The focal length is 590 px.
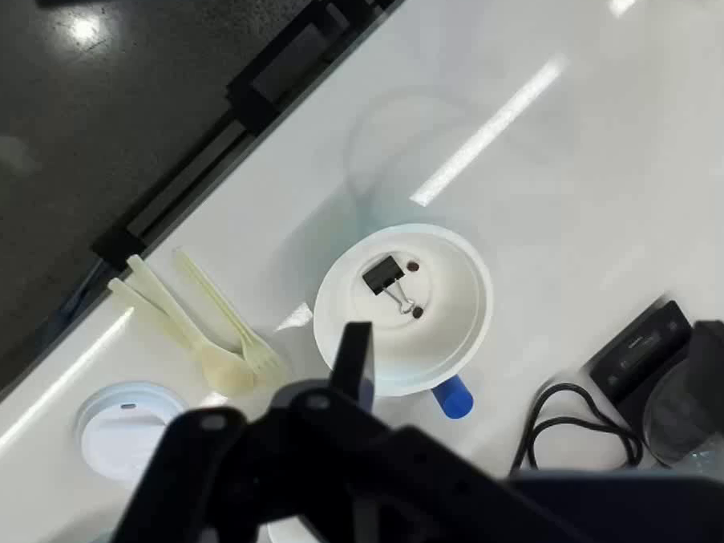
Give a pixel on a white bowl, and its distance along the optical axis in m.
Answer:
(452, 330), 0.532 m

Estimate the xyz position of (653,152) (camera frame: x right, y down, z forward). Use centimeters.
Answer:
(28.1, -11.5, 54.2)

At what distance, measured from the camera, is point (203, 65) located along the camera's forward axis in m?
1.246

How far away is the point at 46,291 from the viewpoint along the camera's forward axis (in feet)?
4.414

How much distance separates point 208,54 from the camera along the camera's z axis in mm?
1242

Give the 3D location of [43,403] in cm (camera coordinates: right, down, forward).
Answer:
(-25.7, 10.7, 51.0)

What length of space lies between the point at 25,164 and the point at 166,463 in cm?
134.3

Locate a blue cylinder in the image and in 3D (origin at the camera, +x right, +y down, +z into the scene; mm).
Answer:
[452, 397], at (81, 112, 517)

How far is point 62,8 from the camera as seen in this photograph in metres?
1.175

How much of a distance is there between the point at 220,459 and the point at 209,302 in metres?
0.418

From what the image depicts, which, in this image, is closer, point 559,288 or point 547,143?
point 547,143

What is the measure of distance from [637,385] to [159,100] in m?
1.069

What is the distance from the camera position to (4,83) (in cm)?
120.2

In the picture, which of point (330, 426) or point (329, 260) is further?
point (329, 260)

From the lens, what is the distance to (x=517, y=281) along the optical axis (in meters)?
0.560

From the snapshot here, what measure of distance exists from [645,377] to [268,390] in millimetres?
395

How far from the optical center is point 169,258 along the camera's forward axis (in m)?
0.489

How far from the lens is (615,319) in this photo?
0.601 metres

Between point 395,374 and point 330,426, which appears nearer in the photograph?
point 330,426
